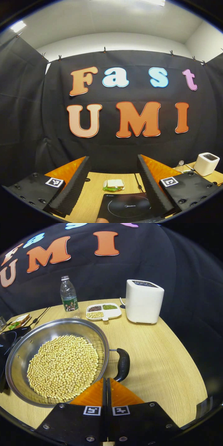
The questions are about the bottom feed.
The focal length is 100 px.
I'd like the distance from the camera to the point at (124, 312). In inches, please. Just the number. 17.4
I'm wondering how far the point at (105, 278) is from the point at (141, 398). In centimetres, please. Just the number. 69.6
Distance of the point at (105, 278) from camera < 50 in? Yes.
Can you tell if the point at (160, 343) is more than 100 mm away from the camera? Yes.
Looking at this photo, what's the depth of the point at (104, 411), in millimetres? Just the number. 63
